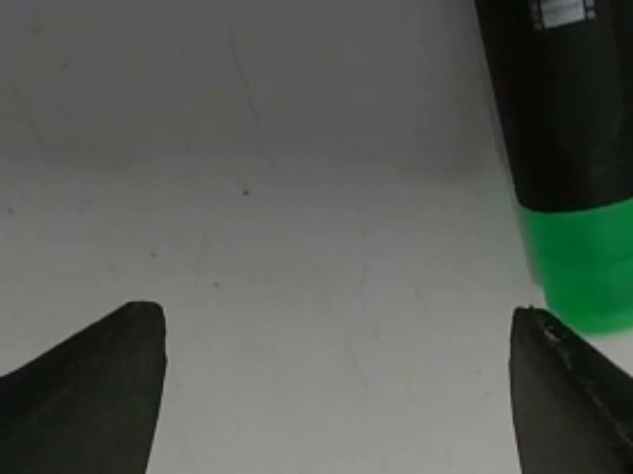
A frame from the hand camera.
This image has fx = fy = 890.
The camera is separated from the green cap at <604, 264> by 16 cm.
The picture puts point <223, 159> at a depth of 18 cm.
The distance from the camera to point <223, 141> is 17 cm.
